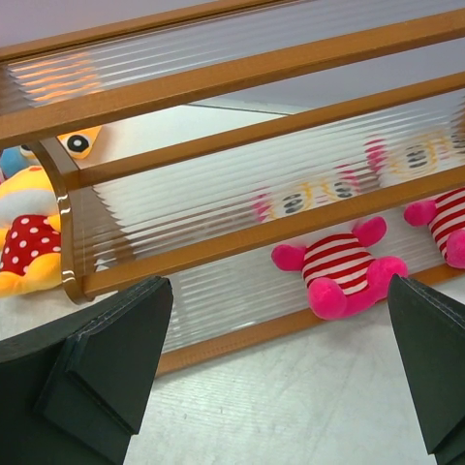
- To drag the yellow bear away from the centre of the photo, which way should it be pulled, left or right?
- left
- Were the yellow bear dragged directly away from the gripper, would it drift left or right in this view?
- left
